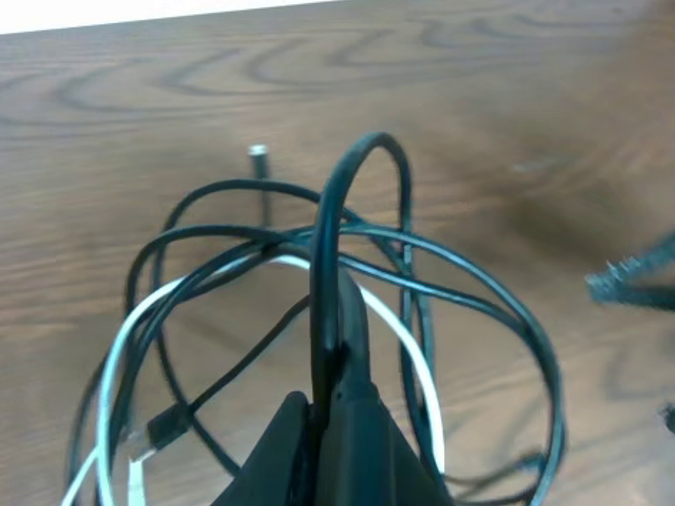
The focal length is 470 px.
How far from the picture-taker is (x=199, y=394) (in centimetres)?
38.1

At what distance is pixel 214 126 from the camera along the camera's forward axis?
0.49 metres

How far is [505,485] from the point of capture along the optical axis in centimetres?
39.5

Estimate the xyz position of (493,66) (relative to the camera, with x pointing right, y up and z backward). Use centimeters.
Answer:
(20.7, 24.7, -61.5)

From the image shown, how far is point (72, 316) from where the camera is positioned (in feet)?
1.27

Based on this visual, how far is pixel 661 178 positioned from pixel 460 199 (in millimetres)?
284

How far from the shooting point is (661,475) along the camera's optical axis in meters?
0.42

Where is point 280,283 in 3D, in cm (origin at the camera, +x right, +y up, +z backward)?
(-5.3, -2.8, -43.4)

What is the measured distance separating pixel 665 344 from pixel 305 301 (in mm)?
377

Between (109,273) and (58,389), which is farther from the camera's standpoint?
(109,273)

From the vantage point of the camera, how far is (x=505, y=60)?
625 mm

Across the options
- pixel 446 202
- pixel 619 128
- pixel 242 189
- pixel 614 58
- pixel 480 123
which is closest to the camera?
pixel 242 189

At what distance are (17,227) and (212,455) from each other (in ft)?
0.87

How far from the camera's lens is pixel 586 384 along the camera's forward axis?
44.6cm

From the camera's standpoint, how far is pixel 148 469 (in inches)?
13.85

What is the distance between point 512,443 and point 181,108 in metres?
0.47

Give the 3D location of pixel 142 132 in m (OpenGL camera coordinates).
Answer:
(-0.201, 0.124, -0.476)

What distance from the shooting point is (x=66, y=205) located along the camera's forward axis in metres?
0.43

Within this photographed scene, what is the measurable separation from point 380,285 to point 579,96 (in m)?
0.41

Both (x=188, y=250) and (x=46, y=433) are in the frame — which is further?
(x=188, y=250)

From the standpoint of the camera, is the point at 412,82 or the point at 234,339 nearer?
the point at 234,339

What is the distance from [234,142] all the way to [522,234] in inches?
12.81

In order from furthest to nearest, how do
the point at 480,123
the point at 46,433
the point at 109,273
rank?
the point at 480,123 → the point at 109,273 → the point at 46,433
